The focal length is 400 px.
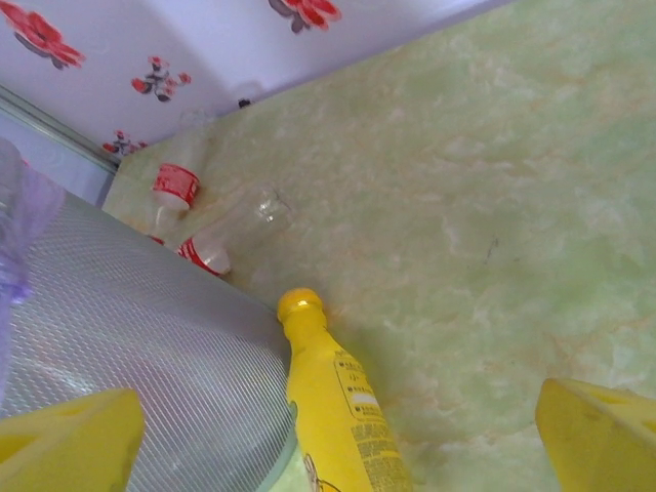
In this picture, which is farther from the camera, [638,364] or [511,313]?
[511,313]

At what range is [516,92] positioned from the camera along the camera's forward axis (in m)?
0.39

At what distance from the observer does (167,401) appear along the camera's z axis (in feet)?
0.84

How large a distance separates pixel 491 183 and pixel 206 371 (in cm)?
28.7

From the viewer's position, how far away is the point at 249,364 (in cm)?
32.3

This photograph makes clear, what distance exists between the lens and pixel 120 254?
24.5cm

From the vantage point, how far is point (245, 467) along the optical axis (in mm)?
331

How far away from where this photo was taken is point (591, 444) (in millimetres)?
74

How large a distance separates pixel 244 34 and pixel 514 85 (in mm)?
369

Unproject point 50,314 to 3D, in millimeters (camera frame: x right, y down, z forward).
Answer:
(-138, 33, 195)

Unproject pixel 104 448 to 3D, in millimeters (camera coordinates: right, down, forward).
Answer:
(-46, 41, 80)

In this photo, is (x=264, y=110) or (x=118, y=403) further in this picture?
(x=264, y=110)

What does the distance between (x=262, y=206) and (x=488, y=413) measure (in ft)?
0.98

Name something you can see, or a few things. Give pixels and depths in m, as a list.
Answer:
- yellow bottle (342,410): 0.277 m

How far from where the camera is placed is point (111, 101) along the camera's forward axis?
2.353 ft

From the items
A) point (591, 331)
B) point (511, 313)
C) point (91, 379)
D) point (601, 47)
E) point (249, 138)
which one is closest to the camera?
point (91, 379)

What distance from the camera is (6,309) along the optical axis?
0.17m

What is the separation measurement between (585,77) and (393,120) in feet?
0.62
